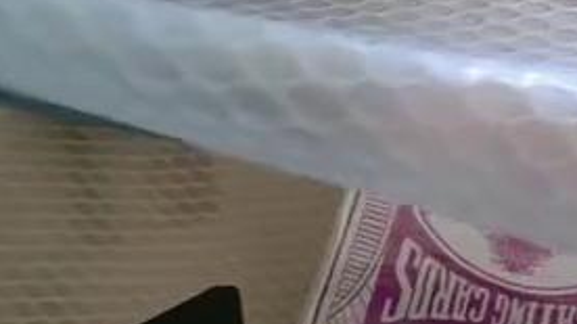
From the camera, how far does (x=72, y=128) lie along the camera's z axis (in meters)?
0.159

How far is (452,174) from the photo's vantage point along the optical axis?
0.066m

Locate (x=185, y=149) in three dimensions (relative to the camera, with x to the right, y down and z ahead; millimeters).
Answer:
(-21, -2, 154)

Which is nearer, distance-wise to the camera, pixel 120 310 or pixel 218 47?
pixel 218 47

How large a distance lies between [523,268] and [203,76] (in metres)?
0.085

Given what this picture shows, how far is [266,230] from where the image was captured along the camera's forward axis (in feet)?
0.472

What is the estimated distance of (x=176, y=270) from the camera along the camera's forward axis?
14.4 centimetres

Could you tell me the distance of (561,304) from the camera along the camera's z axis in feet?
0.413

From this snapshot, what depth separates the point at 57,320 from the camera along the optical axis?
145 mm

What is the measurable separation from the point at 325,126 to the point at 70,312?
0.314ft

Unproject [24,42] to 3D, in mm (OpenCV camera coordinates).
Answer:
(-26, -12, 78)

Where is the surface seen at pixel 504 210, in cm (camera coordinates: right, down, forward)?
(2.2, 0.5, 6.6)

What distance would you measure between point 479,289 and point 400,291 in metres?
0.016

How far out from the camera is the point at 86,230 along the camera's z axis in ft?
0.494

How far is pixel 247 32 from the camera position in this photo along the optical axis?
0.070m

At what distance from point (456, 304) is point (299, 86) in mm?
78

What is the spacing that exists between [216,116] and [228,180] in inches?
3.05

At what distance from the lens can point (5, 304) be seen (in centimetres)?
14.8

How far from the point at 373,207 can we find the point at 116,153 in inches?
2.23
